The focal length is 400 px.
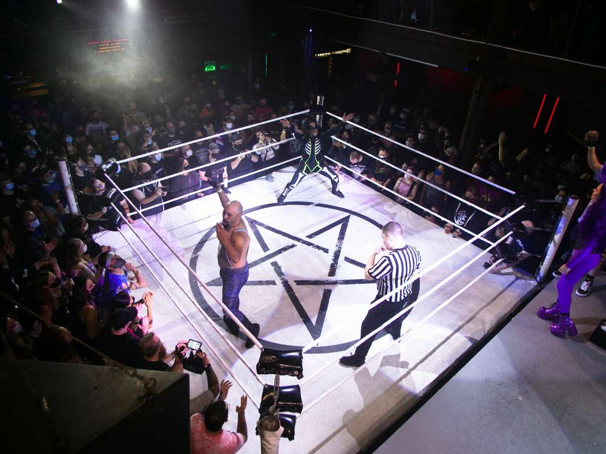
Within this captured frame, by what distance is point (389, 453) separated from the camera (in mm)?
3201

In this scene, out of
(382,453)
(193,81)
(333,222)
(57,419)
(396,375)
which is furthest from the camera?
(193,81)

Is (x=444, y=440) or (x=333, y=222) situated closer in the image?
(x=444, y=440)

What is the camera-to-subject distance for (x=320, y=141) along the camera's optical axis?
6568mm

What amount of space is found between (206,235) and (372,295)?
260 centimetres

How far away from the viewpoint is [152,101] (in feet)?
31.0

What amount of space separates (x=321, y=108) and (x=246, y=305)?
3516mm

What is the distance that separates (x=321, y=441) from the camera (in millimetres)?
3411

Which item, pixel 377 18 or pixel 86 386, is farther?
pixel 377 18

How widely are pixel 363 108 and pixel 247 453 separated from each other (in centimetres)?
944

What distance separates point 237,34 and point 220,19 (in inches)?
27.7

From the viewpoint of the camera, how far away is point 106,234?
5.83 m

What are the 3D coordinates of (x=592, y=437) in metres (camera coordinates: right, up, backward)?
(2.38, -1.74, -3.37)

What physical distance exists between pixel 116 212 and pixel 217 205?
190cm

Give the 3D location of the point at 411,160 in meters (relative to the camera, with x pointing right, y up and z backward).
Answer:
(1.81, 1.11, -6.78)

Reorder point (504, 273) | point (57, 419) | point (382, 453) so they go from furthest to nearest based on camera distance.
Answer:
point (504, 273), point (382, 453), point (57, 419)

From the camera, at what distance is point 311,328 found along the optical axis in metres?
4.53

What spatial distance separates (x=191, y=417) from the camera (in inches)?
112

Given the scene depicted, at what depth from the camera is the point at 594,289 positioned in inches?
196

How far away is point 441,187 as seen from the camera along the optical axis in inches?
247

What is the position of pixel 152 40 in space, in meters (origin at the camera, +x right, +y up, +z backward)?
(-4.44, 5.52, -11.85)

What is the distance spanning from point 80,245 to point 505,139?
21.1 feet

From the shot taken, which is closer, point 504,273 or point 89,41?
point 504,273
